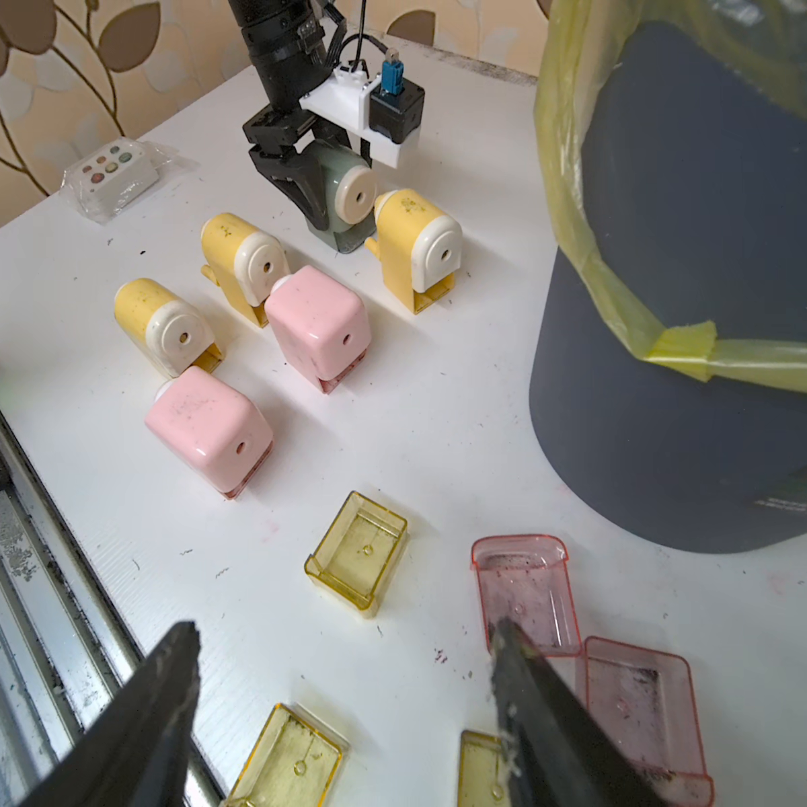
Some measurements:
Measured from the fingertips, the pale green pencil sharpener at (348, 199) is 38.4 centimeters away.
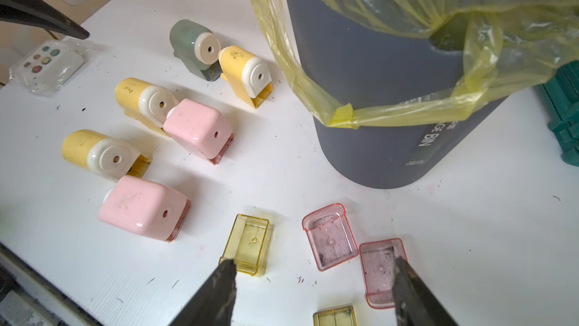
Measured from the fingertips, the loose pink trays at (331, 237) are 21.8 centimeters away.
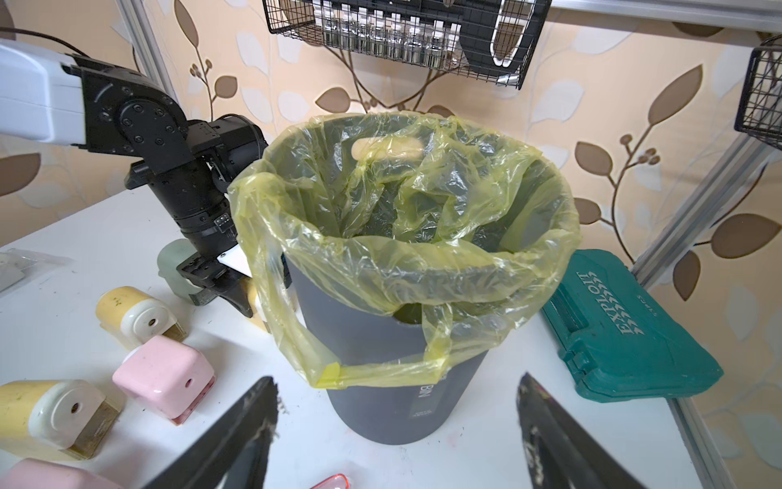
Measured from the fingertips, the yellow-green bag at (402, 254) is 5.5 centimeters away.
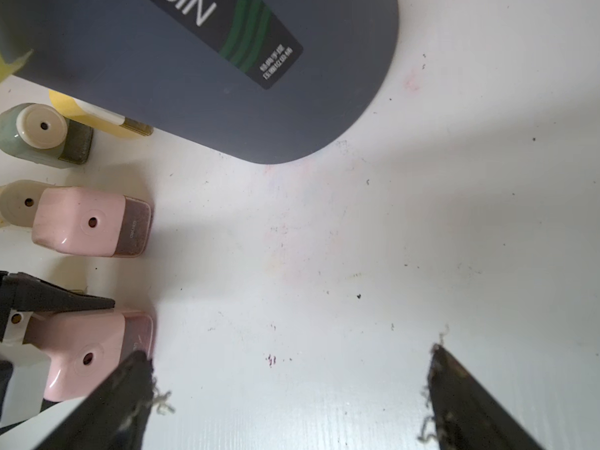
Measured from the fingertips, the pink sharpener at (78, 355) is 23.9 centimeters away.
